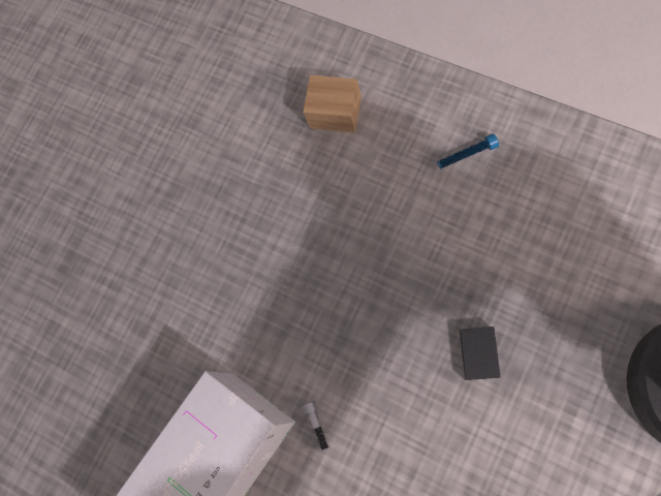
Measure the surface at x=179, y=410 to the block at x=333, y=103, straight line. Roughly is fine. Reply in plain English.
The real-world distance between the surface at x=179, y=410 and the block at x=333, y=103 is approximately 269 millimeters.

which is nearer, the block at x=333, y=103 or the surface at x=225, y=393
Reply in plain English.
Of the block at x=333, y=103 and the surface at x=225, y=393, nearest the camera position is the surface at x=225, y=393.

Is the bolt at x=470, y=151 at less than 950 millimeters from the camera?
Yes

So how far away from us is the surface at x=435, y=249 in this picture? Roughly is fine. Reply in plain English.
Seen from the camera, the surface at x=435, y=249 lies at a depth of 517 millimeters.

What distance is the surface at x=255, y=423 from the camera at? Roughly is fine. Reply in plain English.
The z-distance from the camera to the surface at x=255, y=423 is 436 millimeters.

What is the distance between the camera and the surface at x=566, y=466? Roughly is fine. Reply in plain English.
From the lens, the surface at x=566, y=466 is about 466 millimeters away.

